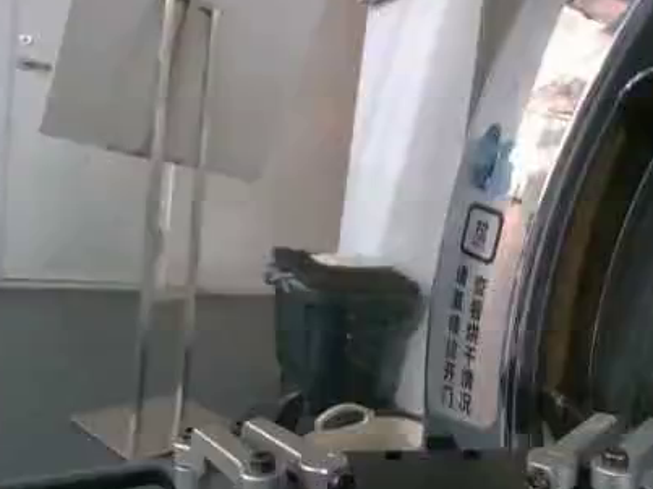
Looking at this photo, what's the depth of the point at (389, 203)? -> around 181 centimetres
What's the distance to the point at (404, 323) from the camera position? -> around 162 centimetres
From the camera, how far is the point at (310, 323)? -> around 149 centimetres
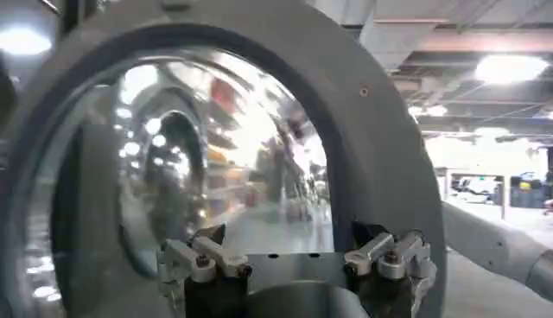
Looking at this photo, what's the depth of the point at (394, 17)? -> around 468 centimetres
What's the distance to the point at (401, 35) from the camera position? -> around 513 centimetres
From the camera, how far is the point at (479, 47)? -> around 553 centimetres
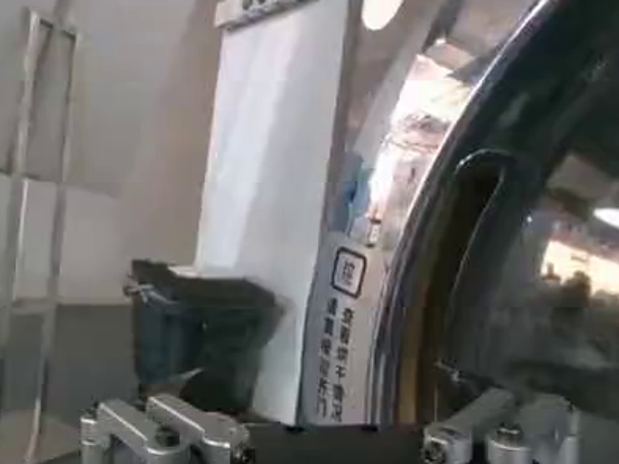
Looking at this photo, what's the depth of the point at (274, 189)? -> around 174 centimetres
What's the distance to the point at (114, 58) from the camera position? -> around 129 centimetres
From the camera, how far is the point at (244, 158)? -> around 190 centimetres
